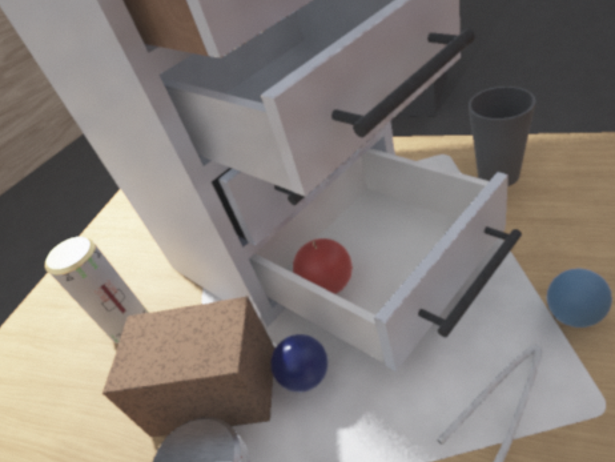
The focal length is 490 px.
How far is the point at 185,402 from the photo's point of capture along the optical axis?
1.458 ft

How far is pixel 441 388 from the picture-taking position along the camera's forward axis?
44.9 centimetres

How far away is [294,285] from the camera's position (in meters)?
0.492

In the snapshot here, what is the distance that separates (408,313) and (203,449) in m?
0.219

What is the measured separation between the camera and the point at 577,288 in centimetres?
42.9

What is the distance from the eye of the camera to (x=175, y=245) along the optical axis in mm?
592

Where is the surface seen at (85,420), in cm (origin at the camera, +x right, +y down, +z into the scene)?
(-23.7, 20.3, 52.9)

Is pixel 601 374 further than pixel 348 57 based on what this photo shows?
Yes

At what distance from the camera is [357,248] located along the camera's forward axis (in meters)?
0.589

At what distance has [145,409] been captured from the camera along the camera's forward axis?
0.452 m

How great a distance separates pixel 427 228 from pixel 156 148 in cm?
32.1

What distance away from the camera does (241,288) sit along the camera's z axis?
52.6 cm

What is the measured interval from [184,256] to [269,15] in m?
0.334

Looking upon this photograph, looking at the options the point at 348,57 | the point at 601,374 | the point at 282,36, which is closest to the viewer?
the point at 348,57

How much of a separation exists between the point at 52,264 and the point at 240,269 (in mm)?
194

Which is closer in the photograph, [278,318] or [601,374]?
[601,374]

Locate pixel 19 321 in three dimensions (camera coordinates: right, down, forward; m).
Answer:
(-0.385, 0.123, 0.676)
